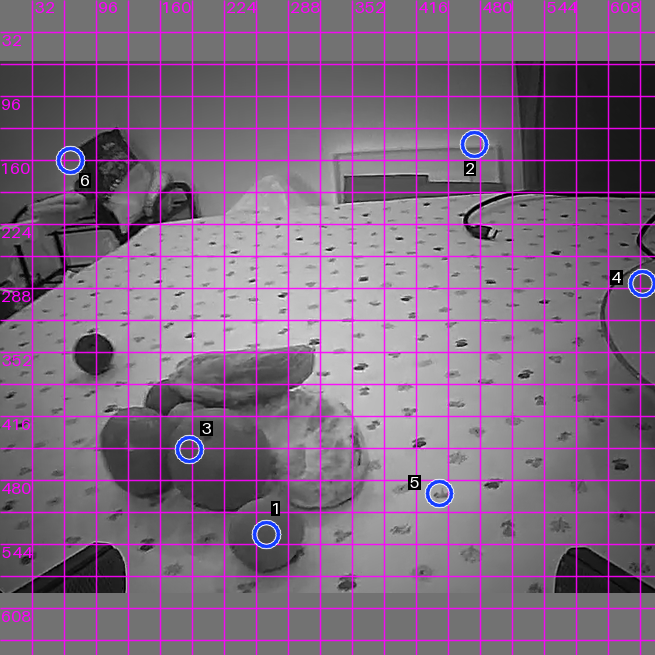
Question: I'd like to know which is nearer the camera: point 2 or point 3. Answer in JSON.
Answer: {"estimate": "point 3"}

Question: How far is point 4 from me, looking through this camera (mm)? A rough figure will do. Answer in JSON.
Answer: {"estimate_mm": 331}

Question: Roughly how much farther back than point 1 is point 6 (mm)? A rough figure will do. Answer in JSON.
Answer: {"estimate_mm": 1936}

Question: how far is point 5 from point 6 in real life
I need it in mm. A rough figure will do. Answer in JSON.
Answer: {"estimate_mm": 2219}

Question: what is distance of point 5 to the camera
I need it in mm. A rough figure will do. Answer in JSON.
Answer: {"estimate_mm": 260}

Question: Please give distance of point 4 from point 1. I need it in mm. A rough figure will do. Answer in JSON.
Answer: {"estimate_mm": 234}

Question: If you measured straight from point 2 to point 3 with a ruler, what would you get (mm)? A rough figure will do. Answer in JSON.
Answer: {"estimate_mm": 1655}

